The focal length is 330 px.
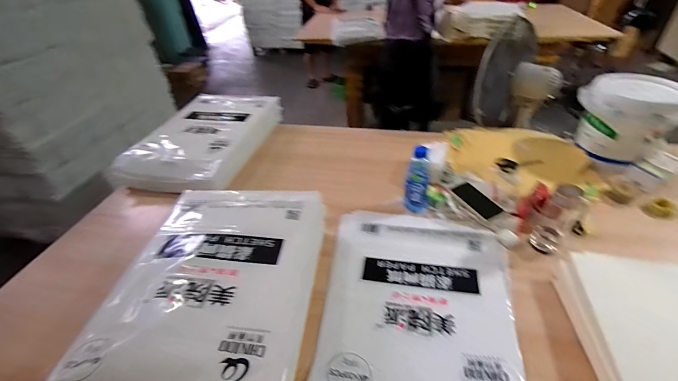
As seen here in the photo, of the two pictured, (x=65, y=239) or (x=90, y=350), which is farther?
(x=65, y=239)

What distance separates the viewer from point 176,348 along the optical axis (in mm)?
557

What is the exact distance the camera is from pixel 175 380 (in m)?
0.527

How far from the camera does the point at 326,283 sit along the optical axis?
0.799 metres

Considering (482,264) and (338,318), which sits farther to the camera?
(482,264)

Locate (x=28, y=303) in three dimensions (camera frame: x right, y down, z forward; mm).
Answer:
(-810, 296, 852)

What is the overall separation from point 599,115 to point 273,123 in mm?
1144

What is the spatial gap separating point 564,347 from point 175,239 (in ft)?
2.835

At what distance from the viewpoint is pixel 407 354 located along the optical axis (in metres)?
0.656

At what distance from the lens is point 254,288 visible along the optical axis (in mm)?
644

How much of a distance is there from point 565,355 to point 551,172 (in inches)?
22.52

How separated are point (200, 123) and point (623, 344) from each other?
1.448m

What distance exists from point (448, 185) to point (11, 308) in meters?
1.233

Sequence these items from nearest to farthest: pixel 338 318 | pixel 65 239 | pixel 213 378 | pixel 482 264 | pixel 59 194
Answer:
pixel 213 378, pixel 338 318, pixel 482 264, pixel 65 239, pixel 59 194

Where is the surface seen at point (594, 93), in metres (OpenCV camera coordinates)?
(0.821, -0.312, 1.047)

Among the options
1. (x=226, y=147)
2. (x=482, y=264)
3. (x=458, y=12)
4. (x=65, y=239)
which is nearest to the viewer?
(x=482, y=264)

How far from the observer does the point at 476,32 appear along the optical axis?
90.67 inches

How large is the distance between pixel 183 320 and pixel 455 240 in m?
0.655

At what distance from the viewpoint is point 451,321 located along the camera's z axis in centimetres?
70.5

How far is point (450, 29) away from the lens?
6.960 ft

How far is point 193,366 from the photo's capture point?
21.07 inches

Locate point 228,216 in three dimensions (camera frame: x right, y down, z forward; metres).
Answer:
(-0.276, 0.064, 0.817)

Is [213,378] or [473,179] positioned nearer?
[213,378]
